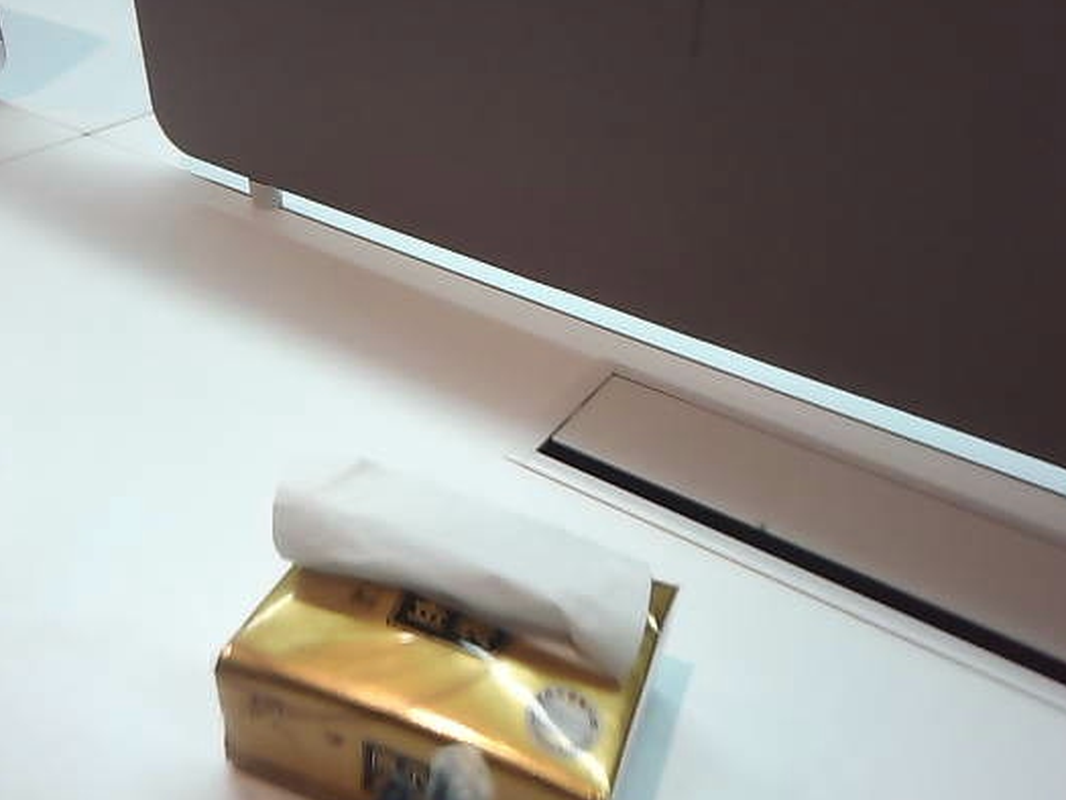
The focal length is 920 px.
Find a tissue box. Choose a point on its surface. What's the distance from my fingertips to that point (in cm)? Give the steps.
Where the fingertips would meet: pixel (425, 788), depth ≈ 9.6 cm
Tissue box: pixel (348, 676), depth ≈ 29.7 cm
Forward = object depth - fingertip depth = 29.7 - 9.6 = 20.1 cm
Right of the fingertips ≈ -4.3 cm
Down from the fingertips ≈ 4.2 cm
Straight-line distance = sqrt(forward^2 + right^2 + down^2) = sqrt(20.1^2 + (-4.3)^2 + 4.2^2) = 21.0 cm
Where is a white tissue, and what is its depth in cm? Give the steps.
Position in the image: (352, 518)
Edges: (277, 490), (644, 624)
Apparent size = sqrt((644 - 277)^2 + (624 - 490)^2) = 391 px
Real size ≈ 13.1 cm
Depth = focal length * real size / apparent size = 920 * 13.1 / 391 = 30.8 cm
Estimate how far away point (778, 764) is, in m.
0.354
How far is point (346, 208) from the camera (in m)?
0.652
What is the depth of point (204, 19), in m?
0.630
